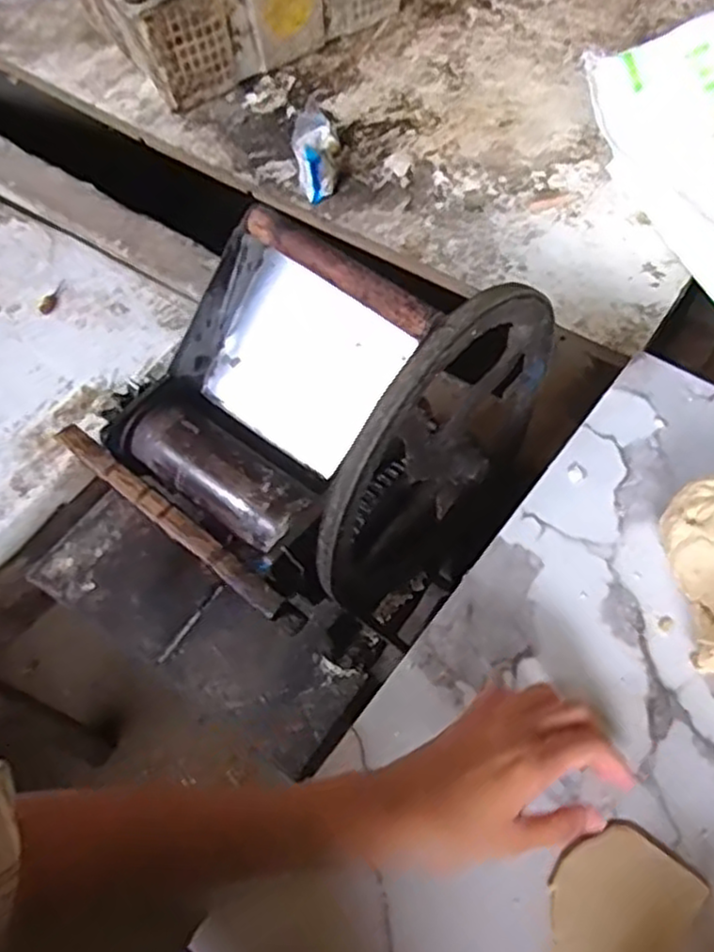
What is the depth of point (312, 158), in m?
0.938
